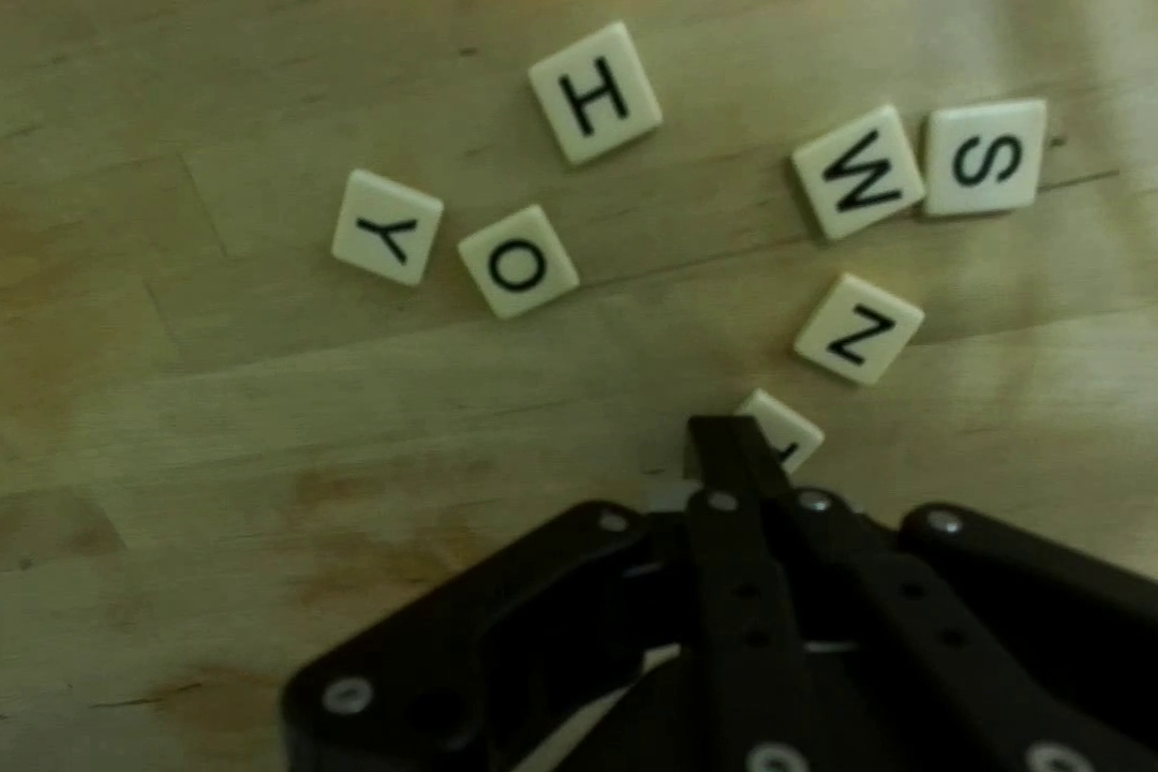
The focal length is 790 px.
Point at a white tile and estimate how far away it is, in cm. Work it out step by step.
Position in the image: (592, 84)
Edges: (573, 44), (620, 143)
Span in pixels = √((620 − 573)² + (143 − 44)²) = 110 px
Physical span ≈ 1.9 cm
Distance from the camera = focal length × physical span ÷ span in pixels = 790 × 1.9 ÷ 110 = 13.6 cm
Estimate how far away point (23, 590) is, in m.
0.222
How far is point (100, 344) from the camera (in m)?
0.179
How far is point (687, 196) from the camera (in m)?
0.151
